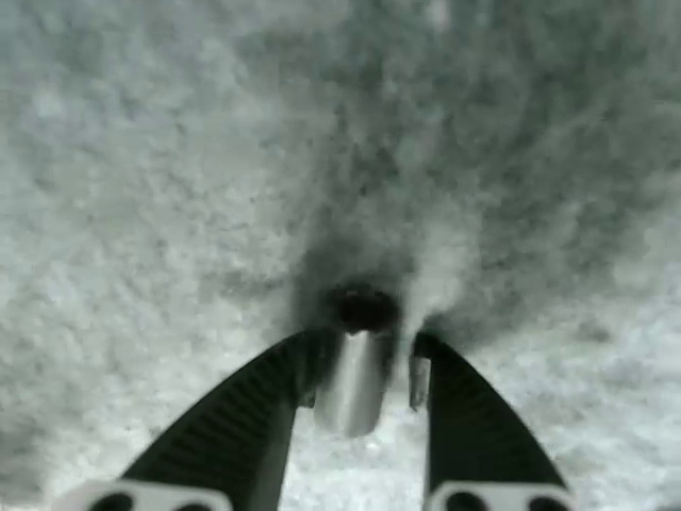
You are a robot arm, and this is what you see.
In the comparison between the surface at 106,383 and the surface at 185,53, the closer to the camera is the surface at 185,53.
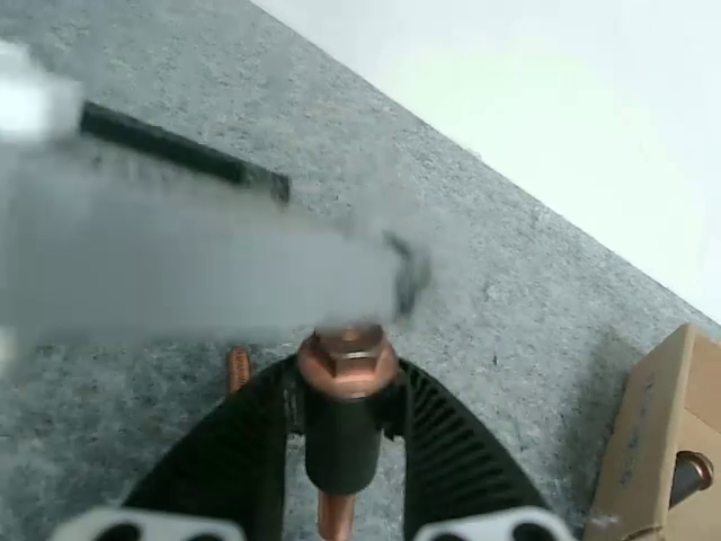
In the comparison between the surface at 579,400 and the surface at 459,517, the closer to the camera is the surface at 459,517.
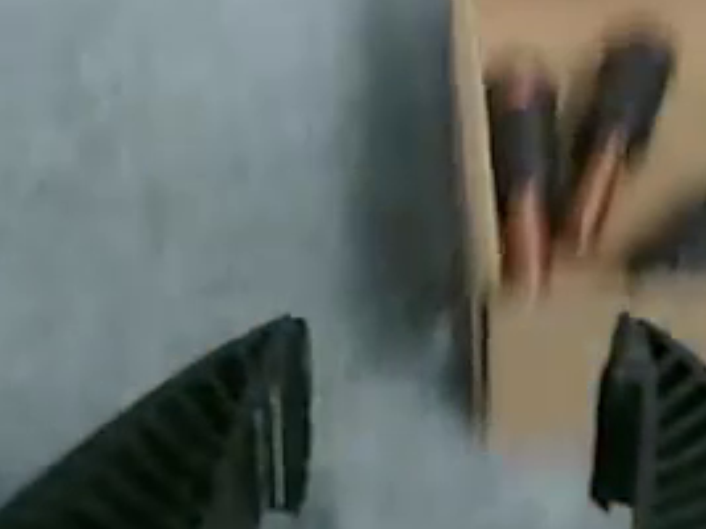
In the comparison between the surface at 257,178 and the surface at 583,514, the closer to the camera is the surface at 583,514.
